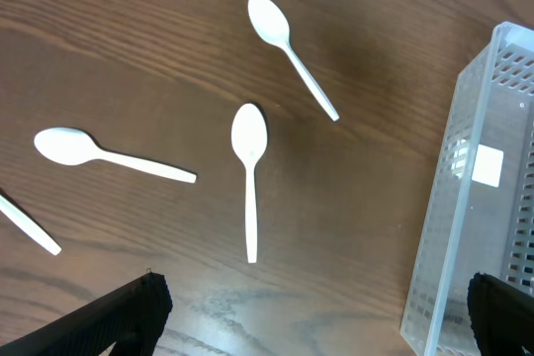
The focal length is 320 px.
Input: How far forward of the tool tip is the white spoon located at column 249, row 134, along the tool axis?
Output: 264 mm or so.
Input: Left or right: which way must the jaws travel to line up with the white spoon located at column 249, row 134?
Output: Going by the photo, left.
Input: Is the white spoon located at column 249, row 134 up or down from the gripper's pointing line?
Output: You'd move down.
